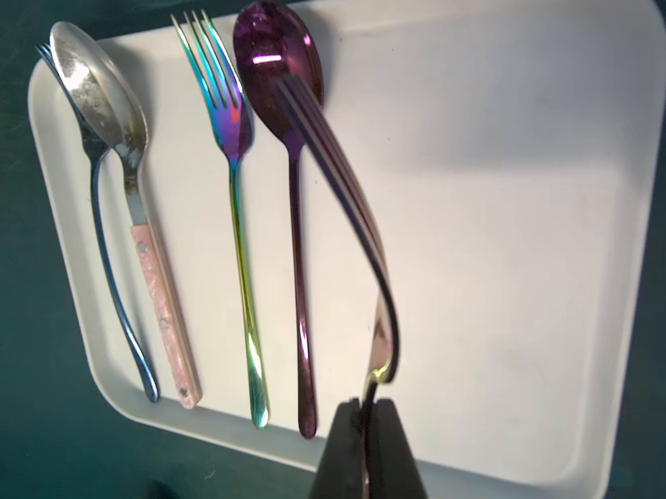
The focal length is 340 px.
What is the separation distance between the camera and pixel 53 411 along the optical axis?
30.6cm

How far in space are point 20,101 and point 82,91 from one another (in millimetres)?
90

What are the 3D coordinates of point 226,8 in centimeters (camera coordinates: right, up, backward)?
(-5.0, 10.8, -16.4)

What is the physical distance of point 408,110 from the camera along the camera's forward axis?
14.4 cm

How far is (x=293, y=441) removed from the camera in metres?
0.209

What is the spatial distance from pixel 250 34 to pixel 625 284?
177mm

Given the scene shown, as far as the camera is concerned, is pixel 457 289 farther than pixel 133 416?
No

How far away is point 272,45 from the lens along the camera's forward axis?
13.6 centimetres

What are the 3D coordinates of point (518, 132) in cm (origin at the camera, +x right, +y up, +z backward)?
(7.5, 4.4, -13.1)

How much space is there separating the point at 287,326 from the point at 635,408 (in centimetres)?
16.7

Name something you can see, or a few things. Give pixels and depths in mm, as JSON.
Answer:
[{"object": "blue fork", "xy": [97, 181], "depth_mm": 212}, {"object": "white tray", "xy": [526, 270], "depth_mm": 142}, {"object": "purple fork", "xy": [345, 191], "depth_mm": 75}]

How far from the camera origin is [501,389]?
159 millimetres

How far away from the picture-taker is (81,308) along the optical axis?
0.239 m

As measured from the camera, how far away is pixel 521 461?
0.536ft

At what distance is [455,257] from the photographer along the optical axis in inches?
5.96

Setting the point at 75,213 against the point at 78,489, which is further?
the point at 78,489

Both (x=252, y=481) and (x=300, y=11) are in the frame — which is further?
(x=252, y=481)

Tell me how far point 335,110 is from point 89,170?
6.52 inches
